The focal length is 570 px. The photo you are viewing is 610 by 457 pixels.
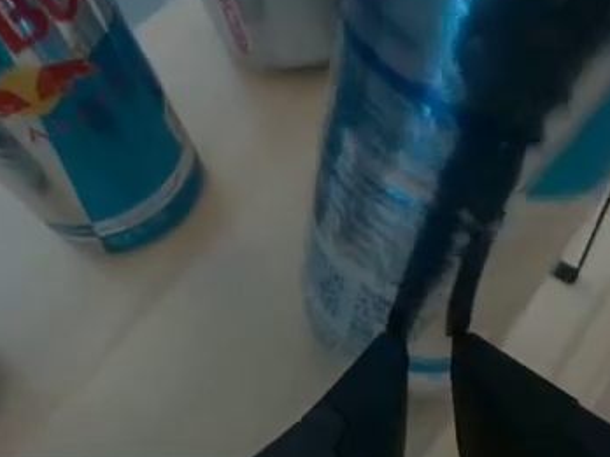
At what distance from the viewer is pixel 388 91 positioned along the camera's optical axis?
0.263 ft

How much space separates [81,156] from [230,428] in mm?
81

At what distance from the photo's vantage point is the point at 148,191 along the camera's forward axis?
0.177 m

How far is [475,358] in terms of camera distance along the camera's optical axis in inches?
3.50

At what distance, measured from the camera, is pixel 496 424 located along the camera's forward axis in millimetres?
73

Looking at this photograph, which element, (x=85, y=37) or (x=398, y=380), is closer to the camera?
(x=398, y=380)

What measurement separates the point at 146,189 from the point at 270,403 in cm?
7.2

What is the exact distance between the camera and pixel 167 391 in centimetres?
16.2

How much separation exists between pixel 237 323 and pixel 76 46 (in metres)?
0.082

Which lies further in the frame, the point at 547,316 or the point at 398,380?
the point at 547,316

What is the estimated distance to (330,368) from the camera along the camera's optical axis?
15.5cm

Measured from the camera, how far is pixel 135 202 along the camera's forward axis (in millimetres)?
177

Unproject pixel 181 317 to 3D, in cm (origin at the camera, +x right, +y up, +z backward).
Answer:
(-3.6, -2.7, -17.5)

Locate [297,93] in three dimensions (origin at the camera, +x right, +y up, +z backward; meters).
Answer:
(-0.002, 0.049, -0.215)

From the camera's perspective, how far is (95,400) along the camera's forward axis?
165 mm

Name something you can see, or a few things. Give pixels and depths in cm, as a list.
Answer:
- Red Bull can (70, 104): 14.6 cm

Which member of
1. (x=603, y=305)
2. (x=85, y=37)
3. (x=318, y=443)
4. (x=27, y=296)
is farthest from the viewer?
(x=603, y=305)

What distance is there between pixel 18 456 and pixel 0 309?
4.9cm
